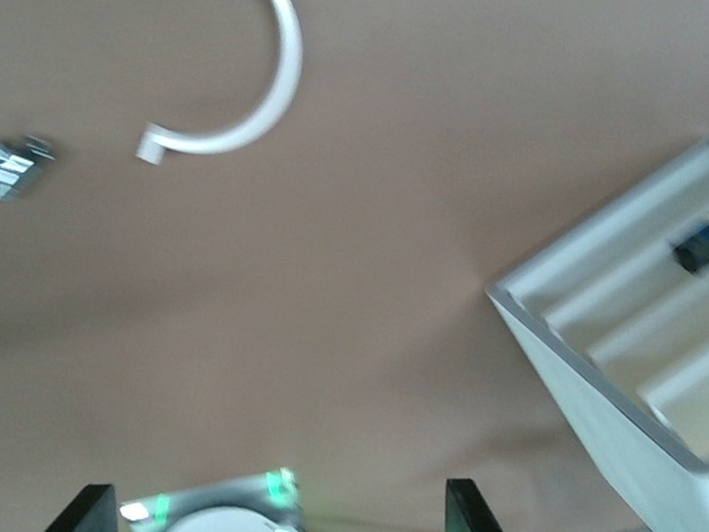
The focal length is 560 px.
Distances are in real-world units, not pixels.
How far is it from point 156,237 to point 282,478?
32.2 cm

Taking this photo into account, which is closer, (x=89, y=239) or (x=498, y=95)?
(x=89, y=239)

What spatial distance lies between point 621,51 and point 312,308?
37.5 cm

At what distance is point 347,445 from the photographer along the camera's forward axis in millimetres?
640

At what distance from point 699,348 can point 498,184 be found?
0.730 ft

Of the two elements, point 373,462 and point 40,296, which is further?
point 373,462

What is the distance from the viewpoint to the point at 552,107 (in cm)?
53.6

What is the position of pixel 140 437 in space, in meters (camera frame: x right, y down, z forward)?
(-0.227, 0.182, 0.570)

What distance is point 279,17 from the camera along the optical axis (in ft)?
1.441

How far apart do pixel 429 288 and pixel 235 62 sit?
28.8 cm

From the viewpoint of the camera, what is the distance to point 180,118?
458 mm

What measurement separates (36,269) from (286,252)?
0.225m

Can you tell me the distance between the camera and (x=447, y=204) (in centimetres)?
55.0

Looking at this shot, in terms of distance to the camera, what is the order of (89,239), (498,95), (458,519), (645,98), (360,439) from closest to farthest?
(458,519) < (89,239) < (498,95) < (645,98) < (360,439)

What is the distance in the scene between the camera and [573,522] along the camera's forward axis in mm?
794

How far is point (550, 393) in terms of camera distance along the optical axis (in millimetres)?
682

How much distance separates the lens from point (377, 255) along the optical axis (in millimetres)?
552

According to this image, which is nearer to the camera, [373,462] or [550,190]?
[550,190]

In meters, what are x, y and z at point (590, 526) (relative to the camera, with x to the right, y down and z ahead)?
(0.338, 0.375, 0.806)

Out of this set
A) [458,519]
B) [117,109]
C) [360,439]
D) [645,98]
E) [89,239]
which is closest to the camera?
[458,519]

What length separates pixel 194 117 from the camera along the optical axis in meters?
0.461

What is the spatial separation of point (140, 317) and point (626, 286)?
452 mm

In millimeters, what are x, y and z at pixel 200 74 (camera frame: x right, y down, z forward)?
(-125, -156, 449)
